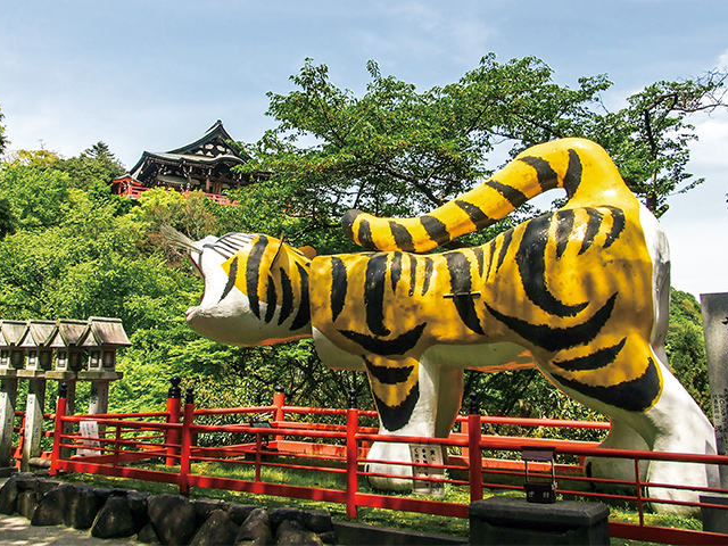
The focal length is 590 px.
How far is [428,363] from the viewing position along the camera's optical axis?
18.4 ft

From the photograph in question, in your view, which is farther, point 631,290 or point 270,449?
point 270,449

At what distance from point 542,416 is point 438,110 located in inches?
251

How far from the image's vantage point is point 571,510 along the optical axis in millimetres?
3250

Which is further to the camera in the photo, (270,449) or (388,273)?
(270,449)

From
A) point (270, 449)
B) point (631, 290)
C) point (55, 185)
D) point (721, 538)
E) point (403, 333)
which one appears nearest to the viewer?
point (721, 538)

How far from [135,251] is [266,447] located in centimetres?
1117

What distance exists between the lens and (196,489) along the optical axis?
6.17 meters

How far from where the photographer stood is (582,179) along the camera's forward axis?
17.6 feet

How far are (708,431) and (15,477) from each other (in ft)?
22.8

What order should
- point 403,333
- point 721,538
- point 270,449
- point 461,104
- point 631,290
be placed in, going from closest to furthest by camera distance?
point 721,538 → point 631,290 → point 403,333 → point 270,449 → point 461,104

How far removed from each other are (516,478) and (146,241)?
17.6m

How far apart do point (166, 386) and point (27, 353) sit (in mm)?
4624

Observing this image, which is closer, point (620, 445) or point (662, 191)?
point (620, 445)

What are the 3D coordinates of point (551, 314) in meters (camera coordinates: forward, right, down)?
(4.83, 1.53, 0.34)

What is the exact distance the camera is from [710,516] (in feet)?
12.4

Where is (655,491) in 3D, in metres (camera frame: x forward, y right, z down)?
(4.70, 2.33, 1.75)

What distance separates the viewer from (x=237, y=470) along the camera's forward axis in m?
7.60

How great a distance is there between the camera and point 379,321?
5690mm

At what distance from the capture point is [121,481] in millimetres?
6672

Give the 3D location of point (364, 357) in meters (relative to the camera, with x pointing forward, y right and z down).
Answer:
(5.86, 0.01, 0.84)

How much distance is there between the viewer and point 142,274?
1557 centimetres

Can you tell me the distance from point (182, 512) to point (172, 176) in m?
28.9
